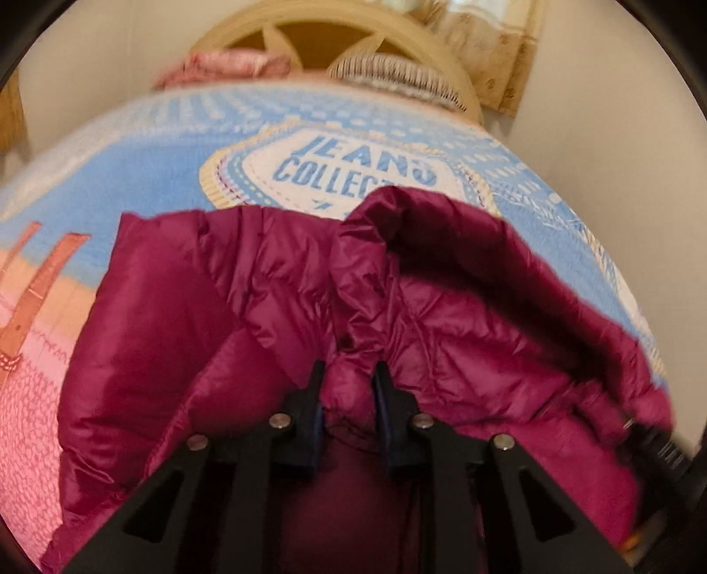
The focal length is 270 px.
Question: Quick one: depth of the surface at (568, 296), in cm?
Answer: 12.1 centimetres

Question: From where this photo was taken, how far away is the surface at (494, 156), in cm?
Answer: 50.1 centimetres

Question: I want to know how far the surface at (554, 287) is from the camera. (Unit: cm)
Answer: 12.2 centimetres

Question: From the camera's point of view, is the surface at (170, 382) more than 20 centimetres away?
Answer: No

